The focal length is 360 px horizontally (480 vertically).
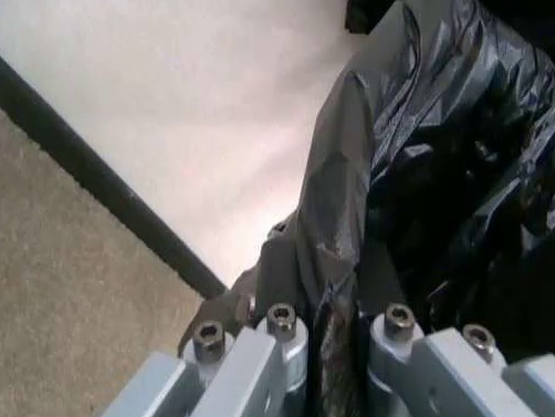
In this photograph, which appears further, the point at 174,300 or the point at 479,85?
the point at 174,300

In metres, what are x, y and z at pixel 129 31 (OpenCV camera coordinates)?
(-0.145, -0.130, 0.359)

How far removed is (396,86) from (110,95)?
0.364 metres

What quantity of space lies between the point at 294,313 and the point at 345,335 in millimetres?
15

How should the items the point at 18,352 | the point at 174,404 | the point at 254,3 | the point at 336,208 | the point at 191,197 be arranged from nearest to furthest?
the point at 174,404 → the point at 336,208 → the point at 254,3 → the point at 18,352 → the point at 191,197

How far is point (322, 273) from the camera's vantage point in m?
0.096

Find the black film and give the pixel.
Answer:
(444,175)

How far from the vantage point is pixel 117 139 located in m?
0.449

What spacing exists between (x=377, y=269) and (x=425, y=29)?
0.080 meters

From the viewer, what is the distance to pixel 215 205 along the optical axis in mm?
521

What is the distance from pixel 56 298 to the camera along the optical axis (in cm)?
44.2

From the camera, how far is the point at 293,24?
34.6cm

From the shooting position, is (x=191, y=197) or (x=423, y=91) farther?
(x=191, y=197)

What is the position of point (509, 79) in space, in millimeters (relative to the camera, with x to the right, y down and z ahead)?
(103, -43, 156)

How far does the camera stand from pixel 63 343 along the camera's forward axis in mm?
437

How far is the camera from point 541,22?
0.870 feet

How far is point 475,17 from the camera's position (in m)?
0.150

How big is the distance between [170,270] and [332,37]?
410 mm
